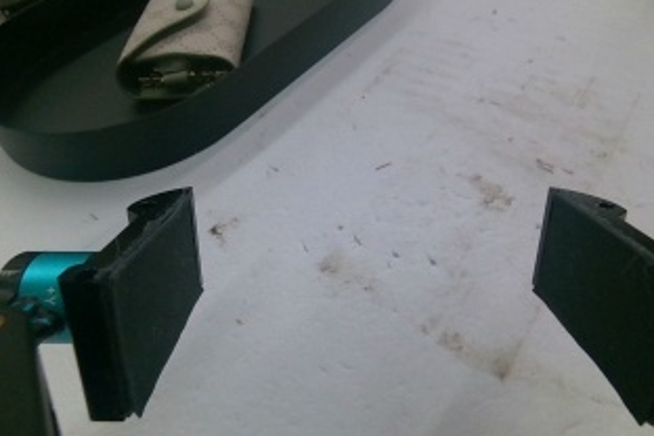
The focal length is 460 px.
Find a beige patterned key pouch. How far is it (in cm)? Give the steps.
Location: (183, 47)
Edge pixels: (137, 25), (241, 47)
Span in the image = √((241 − 137)² + (47 − 25)²) = 106 px
Physical span ≈ 5.8 cm
Depth = focal length × physical span ÷ span in the image = 460 × 5.8 ÷ 106 = 25.2 cm
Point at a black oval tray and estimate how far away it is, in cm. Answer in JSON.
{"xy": [28, 59], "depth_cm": 26.4}
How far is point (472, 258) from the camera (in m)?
0.171
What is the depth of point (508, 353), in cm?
14.6
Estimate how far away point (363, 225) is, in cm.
18.5
